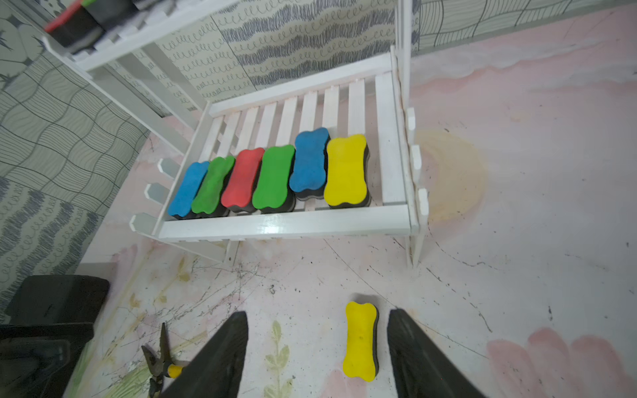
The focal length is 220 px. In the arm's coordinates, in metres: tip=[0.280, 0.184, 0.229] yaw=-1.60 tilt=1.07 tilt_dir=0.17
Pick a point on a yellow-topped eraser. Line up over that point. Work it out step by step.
Yellow-topped eraser: at (361, 361)
Spot straight below the gripper: (373, 339)
Error right in the picture: about -0.015 m
Error up in the picture: about -0.019 m
Picture right, in the arm's axes = (cos(yaw), sin(yaw)) = (cos(-1.60), sin(-1.60)) = (-0.029, -1.000)
Picture up, in the arm's axes = (-sin(yaw), cos(yaw)) = (1.000, -0.029)
Move = error right * picture right + error up * picture up = -0.015 * (-0.029, -1.000) + (-0.019) * (1.000, -0.029) = (-0.019, 0.016) m
Goal = tip + move = (0.280, 0.184) + (-0.019, 0.016) = (0.261, 0.200) m
Length of the move = sqrt((-0.019)^2 + 0.016^2) = 0.025 m
Lined up to begin with (within 0.02 m)? 0.025 >= 0.02, so no
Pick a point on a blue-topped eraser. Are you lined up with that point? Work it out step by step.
Blue-topped eraser: at (195, 173)
Spot straight below the gripper: (373, 339)
Error right in the picture: about -0.180 m
Error up in the picture: about 0.160 m
Picture right, in the arm's axes = (cos(yaw), sin(yaw)) = (cos(-1.60), sin(-1.60)) = (-0.029, -1.000)
Picture up, in the arm's axes = (-sin(yaw), cos(yaw)) = (1.000, -0.029)
Move = error right * picture right + error up * picture up = -0.180 * (-0.029, -1.000) + 0.160 * (1.000, -0.029) = (0.165, 0.175) m
Goal = tip + move = (0.280, 0.184) + (0.165, 0.175) = (0.445, 0.359) m
Length of the move = sqrt(0.165^2 + 0.175^2) = 0.241 m
Lined up (within 0.02 m)? 0.241 >= 0.02, so no
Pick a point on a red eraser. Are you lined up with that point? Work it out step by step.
Red eraser: at (237, 194)
Spot straight below the gripper: (373, 339)
Error right in the picture: about -0.107 m
Error up in the picture: about 0.117 m
Picture right, in the arm's axes = (cos(yaw), sin(yaw)) = (cos(-1.60), sin(-1.60)) = (-0.029, -1.000)
Picture up, in the arm's axes = (-sin(yaw), cos(yaw)) = (1.000, -0.029)
Move = error right * picture right + error up * picture up = -0.107 * (-0.029, -1.000) + 0.117 * (1.000, -0.029) = (0.120, 0.104) m
Goal = tip + move = (0.280, 0.184) + (0.120, 0.104) = (0.400, 0.288) m
Length of the move = sqrt(0.120^2 + 0.104^2) = 0.159 m
Lined up (within 0.02 m)? 0.159 >= 0.02, so no
